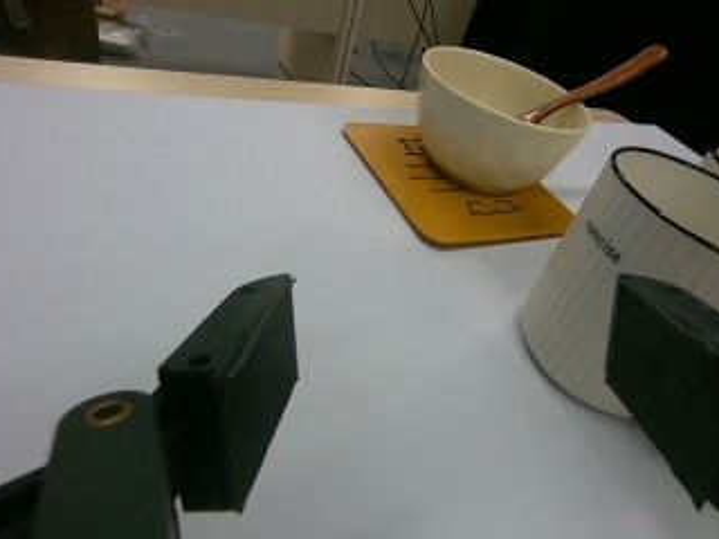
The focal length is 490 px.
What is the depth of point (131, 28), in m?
1.841
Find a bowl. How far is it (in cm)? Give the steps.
Pixel: (495, 151)
Opposite edges: (419, 97), (565, 155)
Size in the image = sqrt((565 - 419)**2 + (155 - 97)**2) = 157 px
Physical size ~ 9.9 cm
Distance = focal length * physical size / size in the image = 490 * 9.9 / 157 = 30.9 cm
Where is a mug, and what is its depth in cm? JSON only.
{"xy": [670, 225], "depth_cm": 16.8}
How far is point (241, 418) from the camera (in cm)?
7.0
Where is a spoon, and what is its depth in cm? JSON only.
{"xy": [652, 55], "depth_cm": 34.6}
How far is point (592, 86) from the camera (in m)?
0.344
